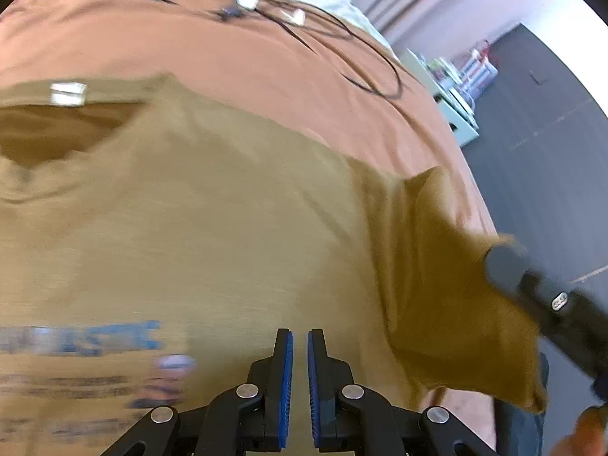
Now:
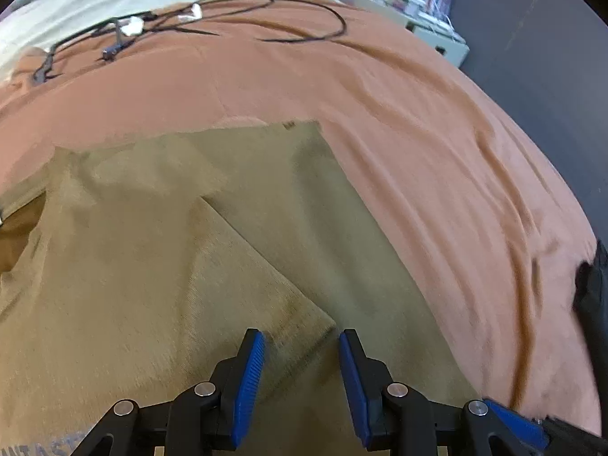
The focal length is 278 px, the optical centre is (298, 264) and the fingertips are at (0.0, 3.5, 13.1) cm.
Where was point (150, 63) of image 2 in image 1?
[258, 46]
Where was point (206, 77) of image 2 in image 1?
[298, 85]
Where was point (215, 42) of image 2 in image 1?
[312, 59]
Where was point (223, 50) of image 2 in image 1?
[316, 70]
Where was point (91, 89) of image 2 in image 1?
[203, 36]
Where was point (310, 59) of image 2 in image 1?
[370, 111]
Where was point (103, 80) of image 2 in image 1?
[215, 36]
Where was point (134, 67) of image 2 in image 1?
[245, 41]
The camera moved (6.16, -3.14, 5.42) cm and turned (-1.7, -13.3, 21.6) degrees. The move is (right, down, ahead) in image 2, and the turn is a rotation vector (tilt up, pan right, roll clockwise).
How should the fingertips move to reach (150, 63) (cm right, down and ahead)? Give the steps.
Same point in image 1: (258, 46)
Lens distortion: too large to triangulate
Estimated depth ~ 17.4 cm
Right of the camera ~ -13.4 cm
Down from the camera ~ -18.2 cm
From the fingertips = (right, down, depth) - fingertips = (-13.4, -18.2, 17.4) - (0.0, 3.5, 13.1) = (-13.4, -21.7, 4.3) cm
Between the fingers? no
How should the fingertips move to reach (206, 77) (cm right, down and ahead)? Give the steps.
Same point in image 1: (298, 85)
Lens distortion: too large to triangulate
Estimated depth ~ 17.6 cm
Right of the camera ~ -7.3 cm
Down from the camera ~ -14.9 cm
From the fingertips = (right, down, depth) - fingertips = (-7.3, -14.9, 17.6) - (0.0, 3.5, 13.1) = (-7.3, -18.4, 4.5) cm
Between the fingers? no
